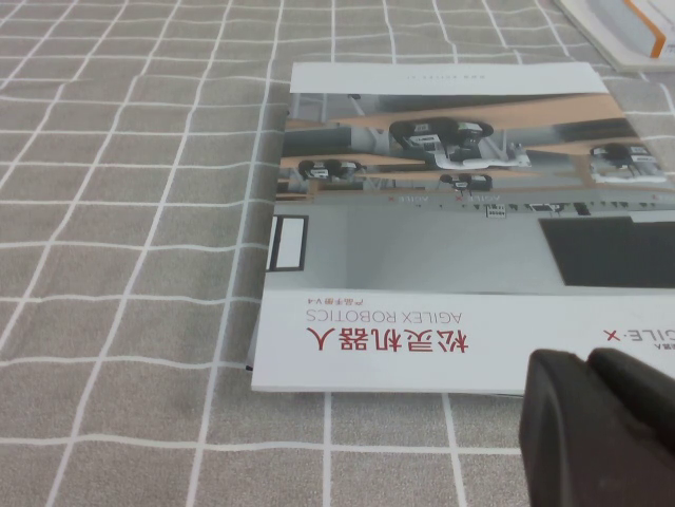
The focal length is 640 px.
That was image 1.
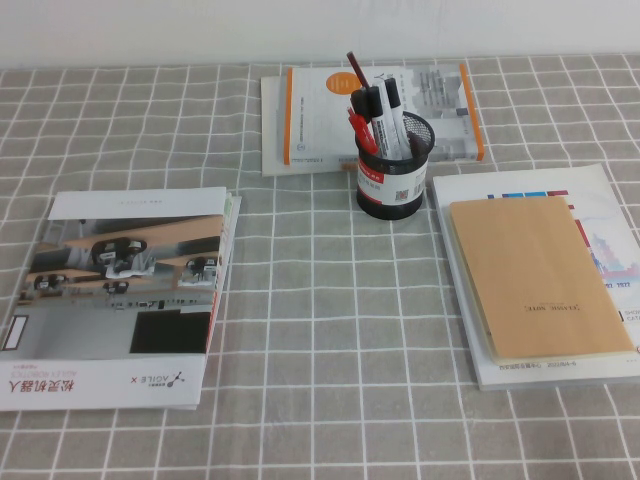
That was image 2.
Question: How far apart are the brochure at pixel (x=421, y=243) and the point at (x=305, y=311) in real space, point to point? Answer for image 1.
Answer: 70 mm.

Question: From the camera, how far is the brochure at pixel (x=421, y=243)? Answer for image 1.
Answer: 307 mm.

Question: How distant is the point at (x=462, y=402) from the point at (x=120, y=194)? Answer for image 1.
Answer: 232 mm.

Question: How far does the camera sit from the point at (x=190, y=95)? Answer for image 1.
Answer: 464 mm.

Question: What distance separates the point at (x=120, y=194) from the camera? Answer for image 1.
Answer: 376 mm.

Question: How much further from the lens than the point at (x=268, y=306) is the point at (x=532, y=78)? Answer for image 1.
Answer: 160 mm.

